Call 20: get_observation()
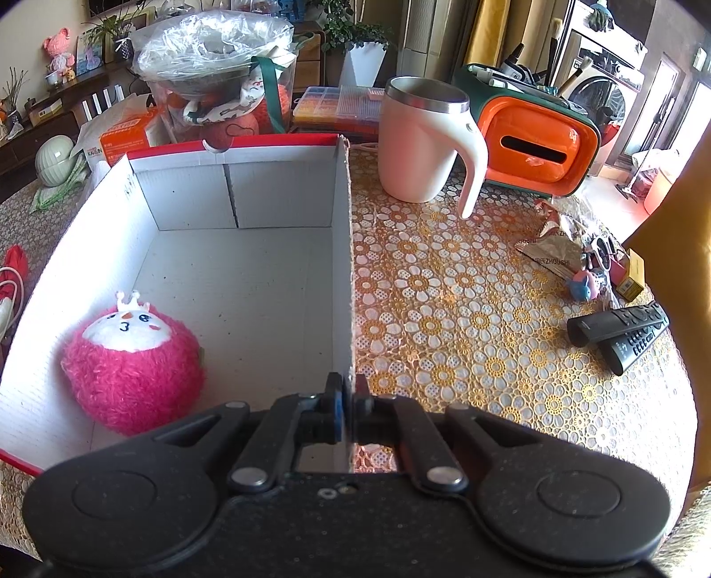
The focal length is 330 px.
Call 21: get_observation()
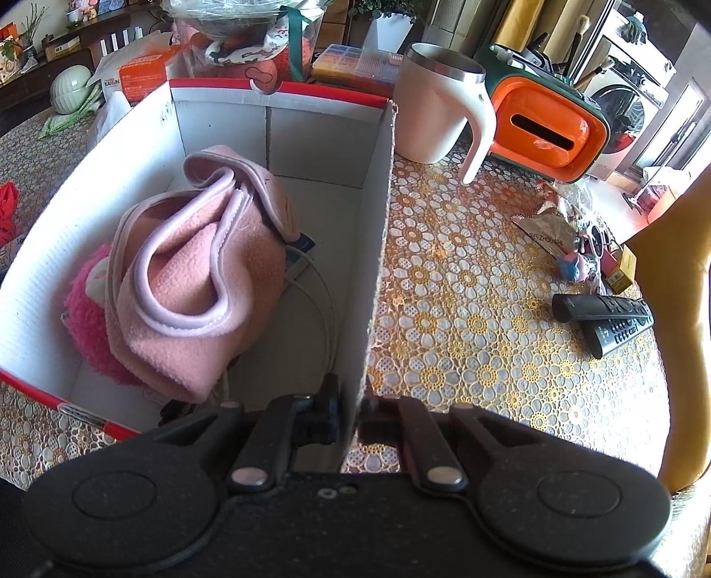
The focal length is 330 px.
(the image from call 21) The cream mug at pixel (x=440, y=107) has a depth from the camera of 281 millimetres.
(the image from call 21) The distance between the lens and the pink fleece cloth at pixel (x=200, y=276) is 140 millimetres.
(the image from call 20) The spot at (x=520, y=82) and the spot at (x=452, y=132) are 161 millimetres apart.
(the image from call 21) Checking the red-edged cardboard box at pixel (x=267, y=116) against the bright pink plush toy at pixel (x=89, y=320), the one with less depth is the bright pink plush toy.
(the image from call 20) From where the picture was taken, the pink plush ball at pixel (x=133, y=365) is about 159 millimetres away.
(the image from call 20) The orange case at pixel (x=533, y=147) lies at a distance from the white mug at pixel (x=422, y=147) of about 166 millimetres.
